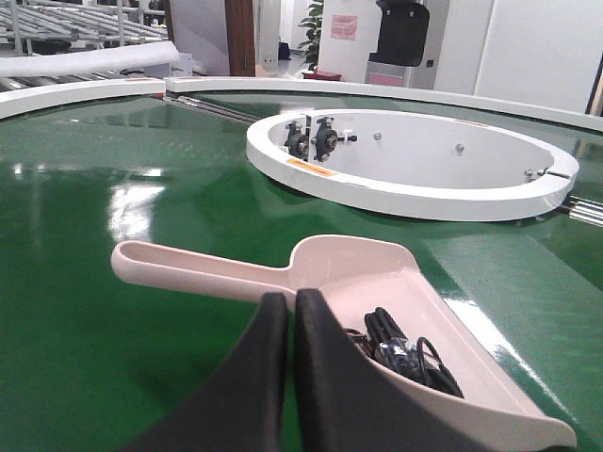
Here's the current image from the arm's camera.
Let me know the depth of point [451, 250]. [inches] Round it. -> I'd estimate 22 in.
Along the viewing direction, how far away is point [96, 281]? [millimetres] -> 430 mm.
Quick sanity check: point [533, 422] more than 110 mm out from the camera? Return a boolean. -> True
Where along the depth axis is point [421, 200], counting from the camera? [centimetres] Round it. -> It's about 61 cm away.
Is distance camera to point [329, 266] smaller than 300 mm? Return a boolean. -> False
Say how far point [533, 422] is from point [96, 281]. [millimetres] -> Close to 358 mm.
